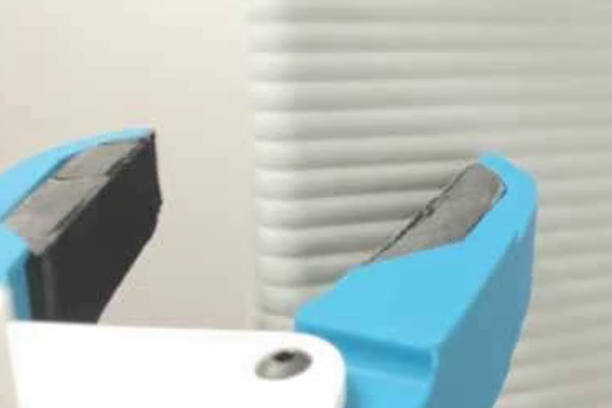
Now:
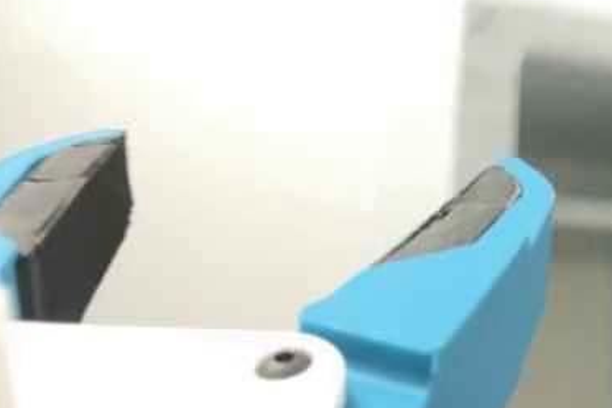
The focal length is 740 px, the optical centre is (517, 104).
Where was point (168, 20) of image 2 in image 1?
out of view
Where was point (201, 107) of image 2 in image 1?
out of view
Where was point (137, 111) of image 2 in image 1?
out of view
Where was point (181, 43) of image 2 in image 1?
out of view
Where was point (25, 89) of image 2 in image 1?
out of view
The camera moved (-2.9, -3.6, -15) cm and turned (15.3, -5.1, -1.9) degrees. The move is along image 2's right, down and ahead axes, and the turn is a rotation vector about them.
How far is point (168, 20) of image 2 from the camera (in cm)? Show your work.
Match in image 1: out of view, so can't triangulate
Depth: about 36.7 cm
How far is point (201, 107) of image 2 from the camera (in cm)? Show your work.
Match in image 1: out of view, so can't triangulate
Depth: about 35.9 cm
